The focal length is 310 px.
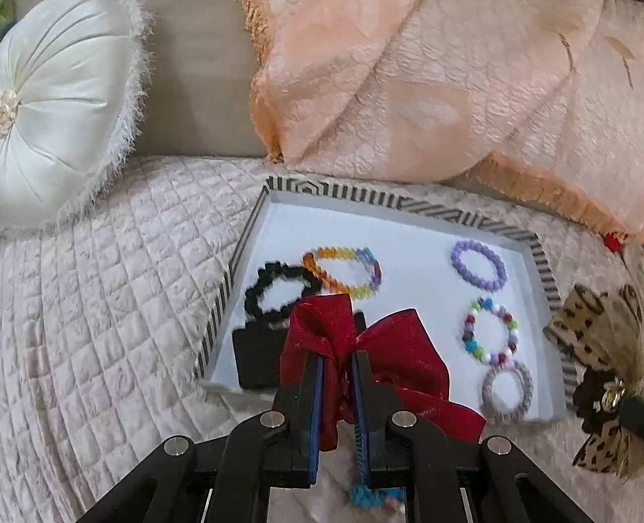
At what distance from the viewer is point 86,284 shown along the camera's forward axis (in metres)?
0.27

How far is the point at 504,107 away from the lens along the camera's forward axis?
0.965ft

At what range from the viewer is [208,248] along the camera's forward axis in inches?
12.26

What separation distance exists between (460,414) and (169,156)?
51.6 centimetres

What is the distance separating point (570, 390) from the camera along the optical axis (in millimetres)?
202

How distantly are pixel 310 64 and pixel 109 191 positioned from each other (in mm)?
321

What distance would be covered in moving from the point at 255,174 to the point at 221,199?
0.212 feet

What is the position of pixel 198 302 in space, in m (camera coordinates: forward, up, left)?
(0.271, -0.036, 0.115)

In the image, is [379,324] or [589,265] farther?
[589,265]

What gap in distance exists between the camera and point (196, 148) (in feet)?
1.47

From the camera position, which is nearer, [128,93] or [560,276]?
[128,93]

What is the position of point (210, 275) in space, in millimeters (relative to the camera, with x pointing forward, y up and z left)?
(290, -12, 109)

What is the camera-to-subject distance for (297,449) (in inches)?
2.60

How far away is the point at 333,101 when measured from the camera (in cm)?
33.4

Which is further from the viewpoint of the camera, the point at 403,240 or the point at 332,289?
the point at 403,240

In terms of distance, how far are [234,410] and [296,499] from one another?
0.273 feet

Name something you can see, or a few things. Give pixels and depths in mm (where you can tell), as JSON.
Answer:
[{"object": "multicolour bead bracelet", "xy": [488, 332]}, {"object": "purple bead bracelet", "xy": [478, 265]}, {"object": "peach fringed throw", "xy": [439, 68], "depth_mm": 301}, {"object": "red bow", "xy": [389, 354], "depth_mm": 124}, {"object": "black bracelet", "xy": [279, 285]}, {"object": "white round cushion", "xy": [52, 120]}]

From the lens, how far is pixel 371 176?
39.5cm
